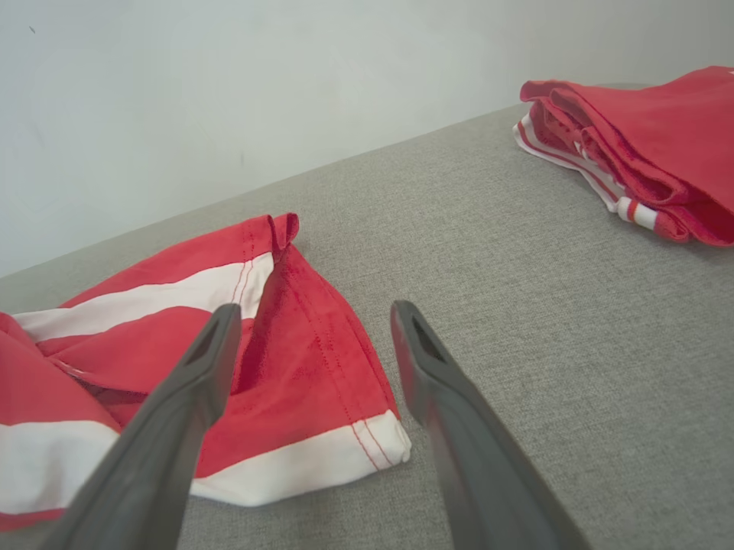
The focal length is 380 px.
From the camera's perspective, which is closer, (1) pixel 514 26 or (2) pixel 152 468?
(2) pixel 152 468

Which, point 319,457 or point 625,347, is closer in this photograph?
point 319,457

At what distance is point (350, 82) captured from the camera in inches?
21.64

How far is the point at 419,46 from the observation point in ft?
1.772

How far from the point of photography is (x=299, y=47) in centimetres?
51.8

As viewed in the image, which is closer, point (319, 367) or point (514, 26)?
point (319, 367)

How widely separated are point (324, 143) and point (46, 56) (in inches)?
15.50

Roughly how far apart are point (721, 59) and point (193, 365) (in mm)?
852

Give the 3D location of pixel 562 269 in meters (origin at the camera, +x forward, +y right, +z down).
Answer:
(0.202, 0.100, -0.003)

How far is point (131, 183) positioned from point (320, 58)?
1.136 ft

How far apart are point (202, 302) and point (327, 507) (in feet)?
0.381

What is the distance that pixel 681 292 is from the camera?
0.580ft

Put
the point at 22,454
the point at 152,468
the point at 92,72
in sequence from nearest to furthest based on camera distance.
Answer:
the point at 152,468, the point at 22,454, the point at 92,72

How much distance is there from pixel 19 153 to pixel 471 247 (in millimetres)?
675

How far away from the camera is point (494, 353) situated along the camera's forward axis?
172mm

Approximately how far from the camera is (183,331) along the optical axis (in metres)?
0.172

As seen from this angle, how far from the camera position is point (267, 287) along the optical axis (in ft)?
0.669

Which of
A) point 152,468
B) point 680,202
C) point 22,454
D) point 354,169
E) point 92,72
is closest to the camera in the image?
point 152,468

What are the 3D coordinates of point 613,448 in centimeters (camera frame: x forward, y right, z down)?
(13.5, 8.8, 6.2)

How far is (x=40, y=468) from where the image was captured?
0.438 feet

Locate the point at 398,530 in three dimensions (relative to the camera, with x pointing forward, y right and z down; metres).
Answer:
(0.127, 0.012, 0.091)

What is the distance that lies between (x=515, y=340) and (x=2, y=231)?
0.796 metres

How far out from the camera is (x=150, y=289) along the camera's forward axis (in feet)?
0.700
